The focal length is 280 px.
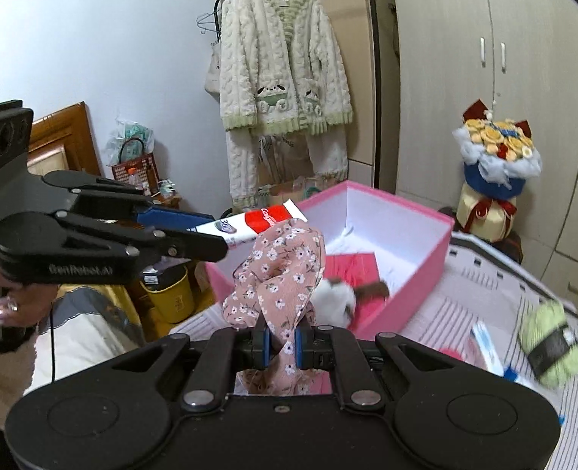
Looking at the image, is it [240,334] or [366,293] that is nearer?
[240,334]

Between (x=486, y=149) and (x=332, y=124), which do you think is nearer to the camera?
(x=486, y=149)

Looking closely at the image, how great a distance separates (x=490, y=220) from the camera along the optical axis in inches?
26.58

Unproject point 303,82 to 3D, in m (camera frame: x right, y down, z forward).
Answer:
(0.060, -0.613, 1.019)

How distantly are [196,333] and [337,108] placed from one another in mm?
1042

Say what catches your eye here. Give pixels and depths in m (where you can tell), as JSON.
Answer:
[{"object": "bed", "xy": [475, 293], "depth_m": 0.387}, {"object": "green yarn ball", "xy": [553, 346]}, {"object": "bunched floral cloth", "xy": [278, 270], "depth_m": 0.142}]

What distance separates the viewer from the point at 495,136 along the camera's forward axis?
557mm

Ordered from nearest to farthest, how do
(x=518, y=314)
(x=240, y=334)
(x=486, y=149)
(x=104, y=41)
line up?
1. (x=240, y=334)
2. (x=518, y=314)
3. (x=486, y=149)
4. (x=104, y=41)

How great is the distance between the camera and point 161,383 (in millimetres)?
60

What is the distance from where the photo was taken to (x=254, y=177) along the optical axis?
1148 millimetres

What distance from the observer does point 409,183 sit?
1.06 metres

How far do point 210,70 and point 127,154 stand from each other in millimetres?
643

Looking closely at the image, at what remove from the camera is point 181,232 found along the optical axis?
16.4 centimetres

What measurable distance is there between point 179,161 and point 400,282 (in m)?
1.42

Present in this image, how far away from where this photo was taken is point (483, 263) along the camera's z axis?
448 millimetres

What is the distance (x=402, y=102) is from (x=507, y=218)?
1.854 ft

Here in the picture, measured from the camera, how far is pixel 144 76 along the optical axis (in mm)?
1157

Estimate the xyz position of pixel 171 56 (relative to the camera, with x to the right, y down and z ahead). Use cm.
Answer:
(-60.7, -95.8, 118.6)
